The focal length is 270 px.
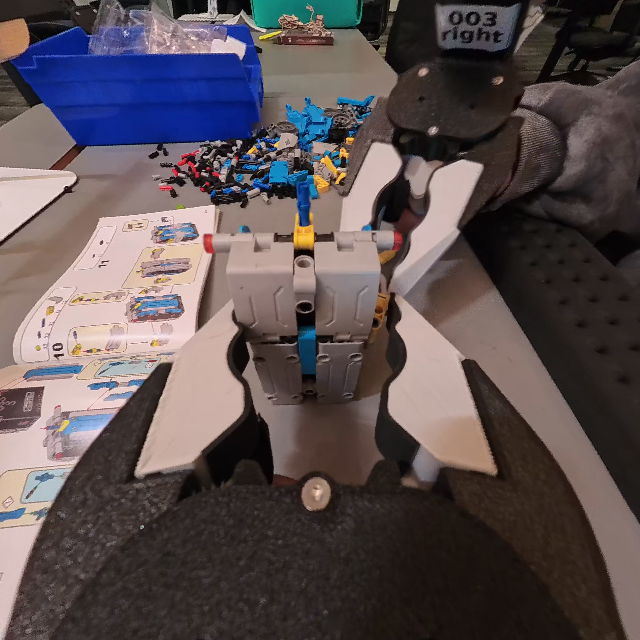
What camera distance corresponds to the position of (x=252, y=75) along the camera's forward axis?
1.535 ft

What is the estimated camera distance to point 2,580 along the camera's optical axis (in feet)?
0.41

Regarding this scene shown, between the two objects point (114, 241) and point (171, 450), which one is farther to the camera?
point (114, 241)

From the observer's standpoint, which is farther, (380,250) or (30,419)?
(30,419)

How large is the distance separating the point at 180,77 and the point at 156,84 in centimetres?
3.5

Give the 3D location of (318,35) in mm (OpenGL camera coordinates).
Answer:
(-5, 911, -859)

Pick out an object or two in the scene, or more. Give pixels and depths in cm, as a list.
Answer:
- open instruction booklet (104, 294): 22.3 cm
- grey table (311, 86): 59.9 cm
- thin blue pin (303, 201): 10.3 cm
- blue bin (138, 97): 36.7 cm

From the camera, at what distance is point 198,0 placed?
2.12 metres

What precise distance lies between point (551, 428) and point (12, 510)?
31.1 centimetres

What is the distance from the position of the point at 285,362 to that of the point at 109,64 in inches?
18.34

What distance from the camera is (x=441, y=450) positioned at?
6.3 cm

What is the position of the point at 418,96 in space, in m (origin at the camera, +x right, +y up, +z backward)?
(0.061, 0.138, -0.166)

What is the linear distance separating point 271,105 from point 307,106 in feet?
0.34

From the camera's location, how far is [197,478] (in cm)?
6.1

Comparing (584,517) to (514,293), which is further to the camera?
(514,293)

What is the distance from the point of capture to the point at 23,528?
136mm

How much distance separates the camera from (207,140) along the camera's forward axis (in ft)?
1.34

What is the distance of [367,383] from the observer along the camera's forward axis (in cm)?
19.0
